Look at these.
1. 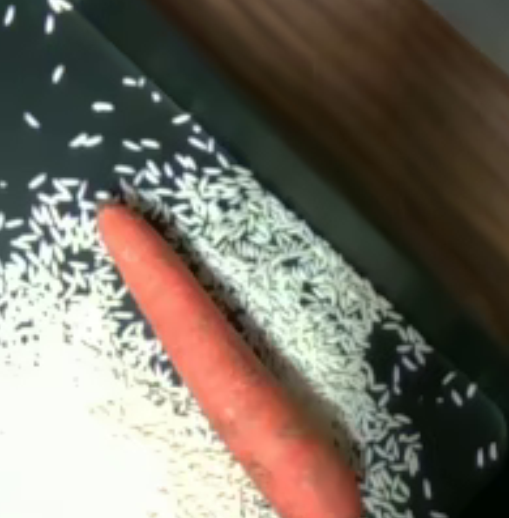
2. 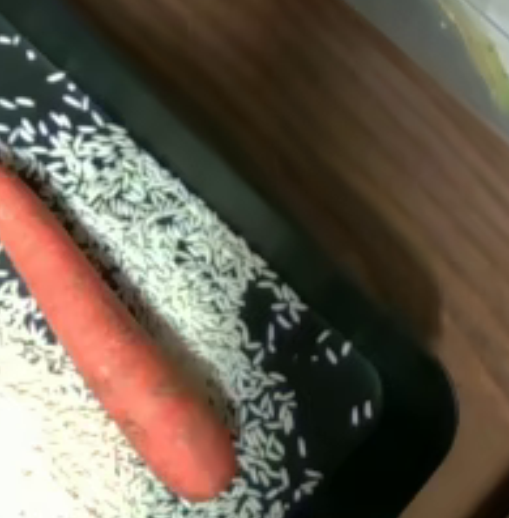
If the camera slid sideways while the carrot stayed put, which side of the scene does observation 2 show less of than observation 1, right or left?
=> left
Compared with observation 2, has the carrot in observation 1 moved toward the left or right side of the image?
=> right
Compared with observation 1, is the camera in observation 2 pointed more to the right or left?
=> right
